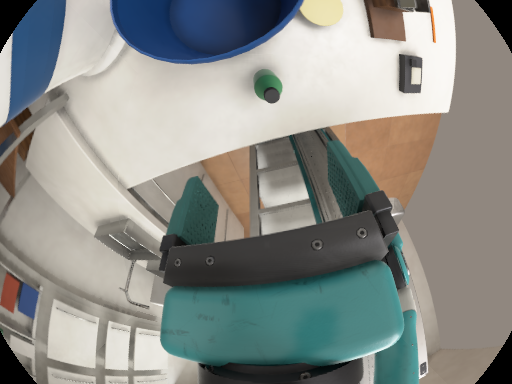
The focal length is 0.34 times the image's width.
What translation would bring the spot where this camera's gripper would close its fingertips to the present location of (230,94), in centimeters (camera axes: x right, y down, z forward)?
(-7.7, -25.5, 29.4)

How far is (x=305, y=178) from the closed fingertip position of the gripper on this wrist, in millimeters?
665

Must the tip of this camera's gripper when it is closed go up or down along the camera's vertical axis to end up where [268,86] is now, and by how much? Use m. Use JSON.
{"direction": "up", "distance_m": 0.185}

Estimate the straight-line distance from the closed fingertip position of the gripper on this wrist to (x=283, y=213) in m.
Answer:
0.604

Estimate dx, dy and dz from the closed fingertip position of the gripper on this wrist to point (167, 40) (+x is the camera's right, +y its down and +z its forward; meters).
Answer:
(-0.193, -0.307, 0.106)

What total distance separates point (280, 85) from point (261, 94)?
1.75 inches

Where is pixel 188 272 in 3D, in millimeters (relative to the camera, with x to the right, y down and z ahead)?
(-29, 35, 66)

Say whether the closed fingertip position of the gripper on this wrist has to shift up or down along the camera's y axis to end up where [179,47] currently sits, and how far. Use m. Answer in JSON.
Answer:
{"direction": "up", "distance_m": 0.304}

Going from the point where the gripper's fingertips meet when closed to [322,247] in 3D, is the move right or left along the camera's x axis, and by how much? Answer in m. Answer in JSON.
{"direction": "right", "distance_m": 0.016}

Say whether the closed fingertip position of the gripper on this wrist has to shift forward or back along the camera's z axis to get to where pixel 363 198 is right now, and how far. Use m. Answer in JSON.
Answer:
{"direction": "back", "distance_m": 0.058}

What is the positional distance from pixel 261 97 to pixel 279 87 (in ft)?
0.139

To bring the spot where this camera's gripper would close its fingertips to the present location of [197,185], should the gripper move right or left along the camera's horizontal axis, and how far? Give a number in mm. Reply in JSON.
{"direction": "left", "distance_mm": 50}

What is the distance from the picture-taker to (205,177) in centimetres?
162.2

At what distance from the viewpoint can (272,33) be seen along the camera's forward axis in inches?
6.10

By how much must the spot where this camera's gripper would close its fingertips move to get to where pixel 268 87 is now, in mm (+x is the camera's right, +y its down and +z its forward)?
(15, -175, 144)

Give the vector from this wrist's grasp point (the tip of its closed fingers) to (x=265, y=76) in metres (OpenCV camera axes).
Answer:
(0.012, -0.218, 0.165)

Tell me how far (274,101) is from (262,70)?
6.05 inches

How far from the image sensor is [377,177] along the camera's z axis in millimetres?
1821

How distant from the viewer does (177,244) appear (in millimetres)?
90

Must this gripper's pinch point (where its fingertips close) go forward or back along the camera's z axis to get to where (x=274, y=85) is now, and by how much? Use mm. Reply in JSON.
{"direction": "forward", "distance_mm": 157}
